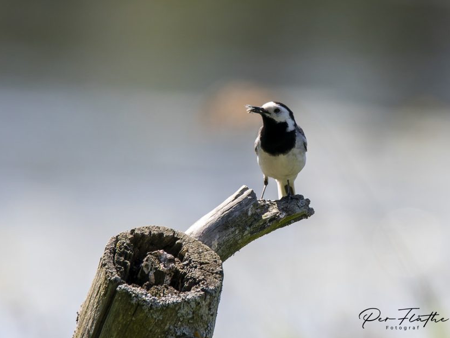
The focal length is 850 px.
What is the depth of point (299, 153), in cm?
81.1
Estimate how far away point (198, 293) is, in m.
0.488
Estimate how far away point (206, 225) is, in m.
0.585
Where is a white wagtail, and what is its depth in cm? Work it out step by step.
Position in the image: (279, 146)
Opposite edges: (272, 101), (286, 196)
Size in the image = √((286 − 272)² + (196 − 101)²) = 96 px
Real size ≈ 9.2 cm
Distance from the camera = focal length × real size ÷ size in the image = 850 × 9.2 ÷ 96 = 81.5 cm
